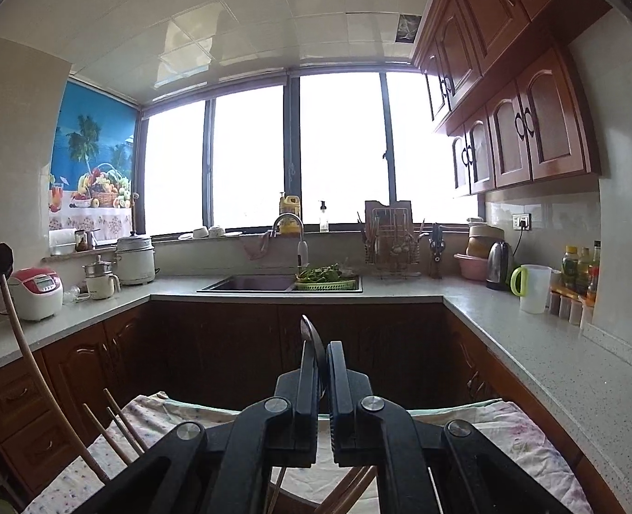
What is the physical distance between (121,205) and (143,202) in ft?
0.790

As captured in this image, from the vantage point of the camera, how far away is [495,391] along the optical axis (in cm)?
56.6

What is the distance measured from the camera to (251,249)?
175.4 cm

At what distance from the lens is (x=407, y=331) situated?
1.138 m

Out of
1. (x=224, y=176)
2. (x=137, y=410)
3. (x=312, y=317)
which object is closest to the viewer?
(x=137, y=410)

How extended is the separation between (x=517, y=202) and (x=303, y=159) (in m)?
1.402

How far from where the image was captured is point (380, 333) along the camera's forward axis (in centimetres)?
116.0

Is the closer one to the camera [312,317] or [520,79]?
[520,79]

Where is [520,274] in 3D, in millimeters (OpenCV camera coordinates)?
(730, 50, 821)

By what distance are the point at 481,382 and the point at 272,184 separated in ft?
5.685

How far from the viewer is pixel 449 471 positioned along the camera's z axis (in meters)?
0.050

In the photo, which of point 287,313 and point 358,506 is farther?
point 287,313

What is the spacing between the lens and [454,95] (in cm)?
112.6

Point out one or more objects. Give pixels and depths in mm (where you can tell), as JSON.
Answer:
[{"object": "thin dark metal utensil", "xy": [309, 333]}, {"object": "sink", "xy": [248, 283], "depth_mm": 1683}]

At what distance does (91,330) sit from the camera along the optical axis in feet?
2.894

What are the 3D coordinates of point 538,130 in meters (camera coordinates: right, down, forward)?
(0.754, -0.451, 0.674)

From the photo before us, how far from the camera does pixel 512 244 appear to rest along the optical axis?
4.420 feet

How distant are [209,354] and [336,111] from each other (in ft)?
5.737
